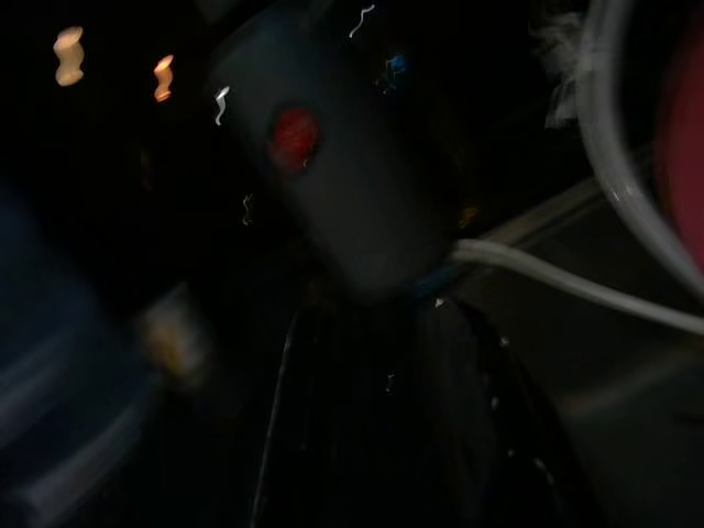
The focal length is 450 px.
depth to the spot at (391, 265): 39.6 centimeters.
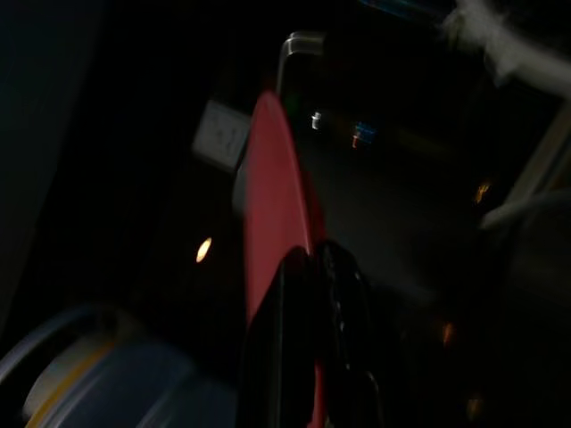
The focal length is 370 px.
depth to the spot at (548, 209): 34.6 centimeters.
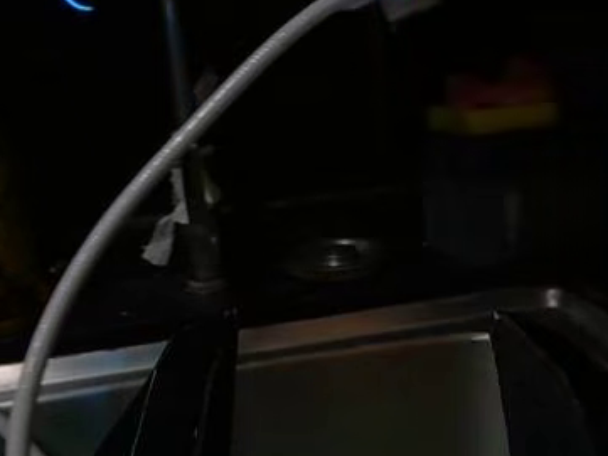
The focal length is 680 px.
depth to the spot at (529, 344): 9.4 centimeters.
